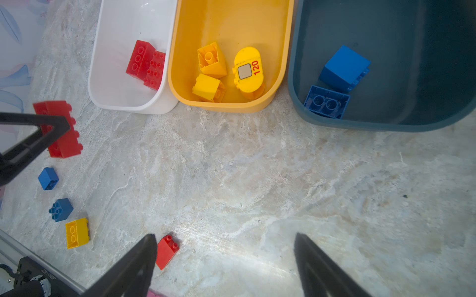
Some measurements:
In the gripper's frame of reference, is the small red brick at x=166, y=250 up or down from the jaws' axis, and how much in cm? 17.7 cm down.
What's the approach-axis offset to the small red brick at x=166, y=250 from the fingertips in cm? 11.4 cm.
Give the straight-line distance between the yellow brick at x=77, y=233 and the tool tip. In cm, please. 38.7 cm.
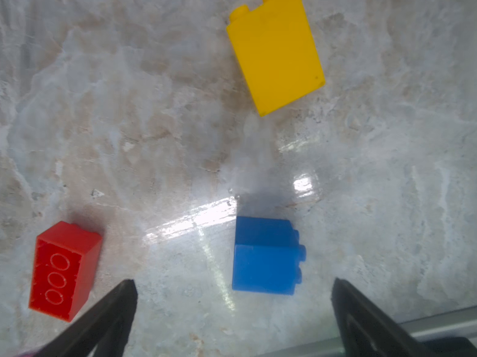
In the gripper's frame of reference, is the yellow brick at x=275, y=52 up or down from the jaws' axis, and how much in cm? 9.2 cm up.
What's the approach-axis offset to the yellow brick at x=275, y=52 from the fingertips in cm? 3.8 cm.
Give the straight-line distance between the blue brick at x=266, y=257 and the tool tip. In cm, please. 3.1 cm.
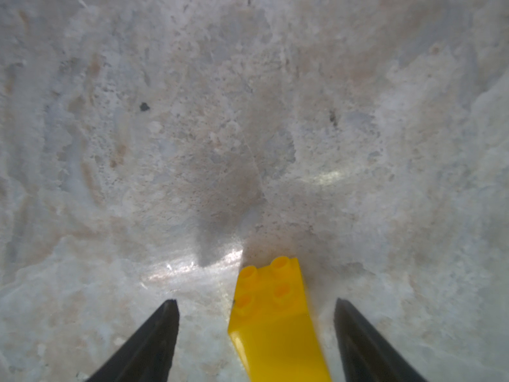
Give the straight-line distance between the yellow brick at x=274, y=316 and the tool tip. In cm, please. 1.8 cm.
